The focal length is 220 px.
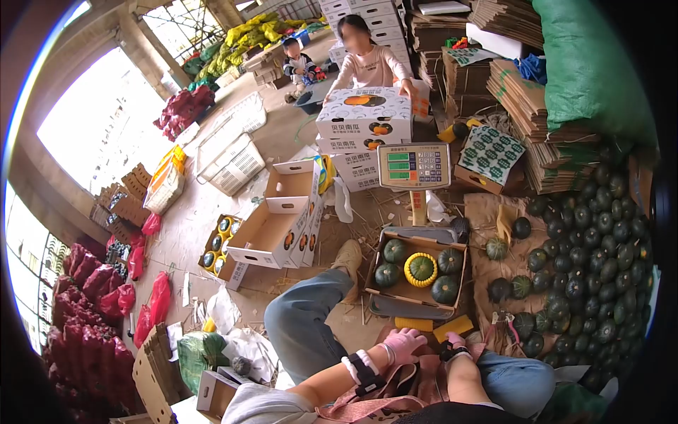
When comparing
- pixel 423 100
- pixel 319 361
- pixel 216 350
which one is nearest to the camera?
pixel 319 361

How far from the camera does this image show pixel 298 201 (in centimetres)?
101.8

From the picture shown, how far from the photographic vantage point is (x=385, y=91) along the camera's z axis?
0.74 m

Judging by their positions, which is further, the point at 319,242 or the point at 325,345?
the point at 319,242

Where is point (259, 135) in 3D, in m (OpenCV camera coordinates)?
(-0.738, -0.779, 1.938)

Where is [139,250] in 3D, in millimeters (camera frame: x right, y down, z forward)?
(-2190, 400, 1654)

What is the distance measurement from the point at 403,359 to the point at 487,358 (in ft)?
0.92

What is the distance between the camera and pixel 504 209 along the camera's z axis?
0.69m

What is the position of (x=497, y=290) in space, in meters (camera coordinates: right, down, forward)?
(0.566, 0.262, 0.562)

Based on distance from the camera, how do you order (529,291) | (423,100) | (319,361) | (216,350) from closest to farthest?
(319,361) < (529,291) < (216,350) < (423,100)

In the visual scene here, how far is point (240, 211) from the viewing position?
54.10 inches

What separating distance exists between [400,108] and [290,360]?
82.3 cm

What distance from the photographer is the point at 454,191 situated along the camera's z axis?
0.87 meters

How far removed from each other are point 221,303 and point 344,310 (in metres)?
0.71

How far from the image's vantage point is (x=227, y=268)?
3.166 feet

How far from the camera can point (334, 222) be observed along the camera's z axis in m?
1.04

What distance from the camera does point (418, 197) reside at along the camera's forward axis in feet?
2.48

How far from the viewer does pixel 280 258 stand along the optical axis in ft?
2.48

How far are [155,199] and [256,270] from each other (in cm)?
180.4

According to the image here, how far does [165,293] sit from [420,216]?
172.5cm

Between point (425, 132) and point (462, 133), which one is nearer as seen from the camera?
point (462, 133)

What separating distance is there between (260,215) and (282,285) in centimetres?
36.4
